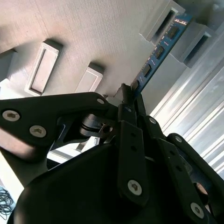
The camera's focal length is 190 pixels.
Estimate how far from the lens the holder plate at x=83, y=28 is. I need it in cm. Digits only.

17.1

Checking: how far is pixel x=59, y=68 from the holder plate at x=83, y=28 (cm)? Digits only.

4.7

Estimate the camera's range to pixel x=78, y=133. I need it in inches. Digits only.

4.5

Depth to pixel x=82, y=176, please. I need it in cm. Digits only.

6.9

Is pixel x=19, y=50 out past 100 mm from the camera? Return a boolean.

true

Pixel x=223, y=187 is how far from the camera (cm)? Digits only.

9.5

